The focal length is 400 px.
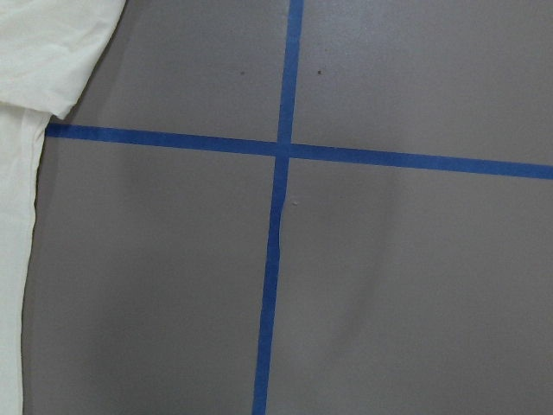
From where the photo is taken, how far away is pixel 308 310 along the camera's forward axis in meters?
0.287

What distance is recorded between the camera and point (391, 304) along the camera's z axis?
287mm

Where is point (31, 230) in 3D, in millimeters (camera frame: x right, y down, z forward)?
(-174, 17, 281)

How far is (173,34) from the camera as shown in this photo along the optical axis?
0.931ft

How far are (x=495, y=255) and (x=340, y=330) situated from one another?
0.124 metres

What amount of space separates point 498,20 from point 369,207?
0.536ft

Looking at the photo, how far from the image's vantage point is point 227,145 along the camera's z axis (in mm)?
285

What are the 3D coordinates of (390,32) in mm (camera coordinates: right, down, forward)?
(81, -124, 285)

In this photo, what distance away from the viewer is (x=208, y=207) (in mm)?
285

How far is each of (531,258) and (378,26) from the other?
20.0cm

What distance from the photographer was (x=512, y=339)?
0.945ft

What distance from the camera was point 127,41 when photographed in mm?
284

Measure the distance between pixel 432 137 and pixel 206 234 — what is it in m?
0.176

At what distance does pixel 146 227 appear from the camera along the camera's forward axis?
0.285m

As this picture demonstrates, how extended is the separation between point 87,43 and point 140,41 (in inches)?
1.38

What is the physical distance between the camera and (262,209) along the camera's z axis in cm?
28.6

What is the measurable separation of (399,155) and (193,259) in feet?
0.543

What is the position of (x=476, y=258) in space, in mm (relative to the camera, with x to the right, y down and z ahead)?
(143, 38, 287)
